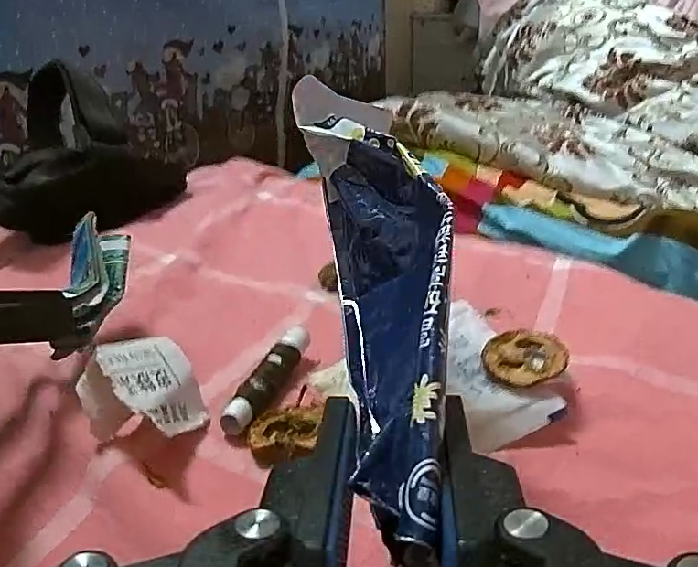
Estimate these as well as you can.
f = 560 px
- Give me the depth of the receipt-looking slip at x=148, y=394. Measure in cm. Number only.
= 17.1
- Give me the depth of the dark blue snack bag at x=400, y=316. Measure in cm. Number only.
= 12.0
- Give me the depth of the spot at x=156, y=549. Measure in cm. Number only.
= 13.9
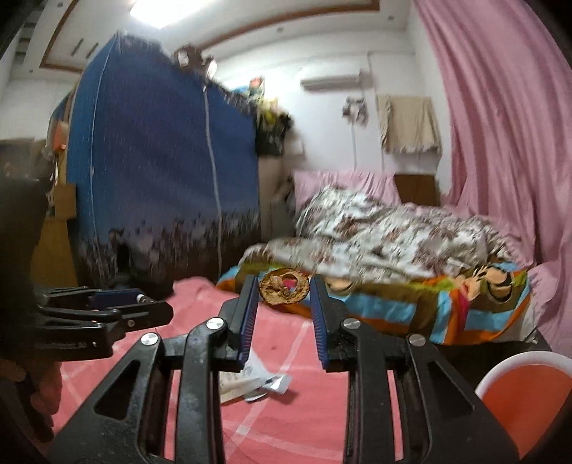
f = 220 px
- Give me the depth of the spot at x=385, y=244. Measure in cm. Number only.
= 86.8
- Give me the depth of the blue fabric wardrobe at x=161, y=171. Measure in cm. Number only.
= 95.7
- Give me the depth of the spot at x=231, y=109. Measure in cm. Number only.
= 158.5
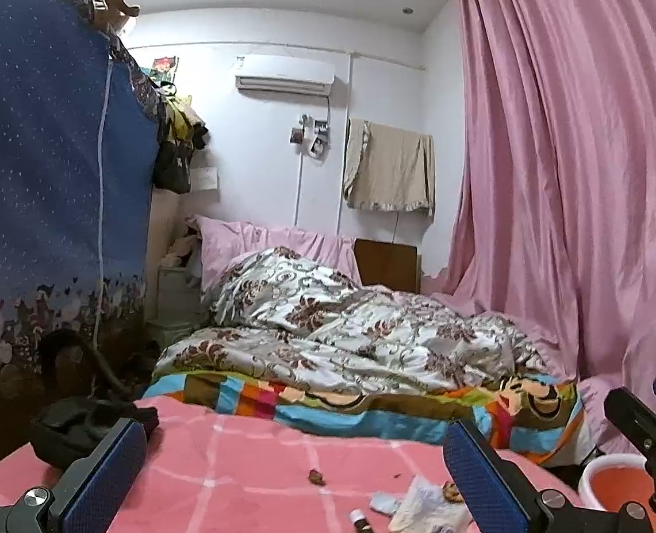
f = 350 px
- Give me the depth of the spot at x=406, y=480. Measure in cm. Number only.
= 29.6
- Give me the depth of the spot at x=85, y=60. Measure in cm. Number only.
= 84.3
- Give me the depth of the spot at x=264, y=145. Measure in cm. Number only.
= 272.2
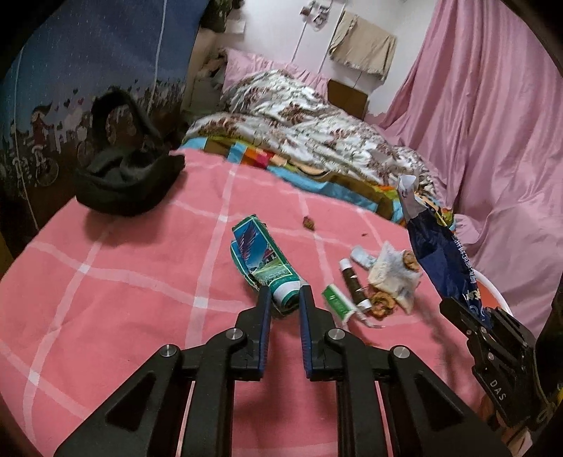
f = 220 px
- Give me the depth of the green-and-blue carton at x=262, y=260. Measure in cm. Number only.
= 13.8
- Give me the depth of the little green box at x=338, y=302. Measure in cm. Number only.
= 14.1
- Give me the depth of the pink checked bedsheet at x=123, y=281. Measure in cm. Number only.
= 12.1
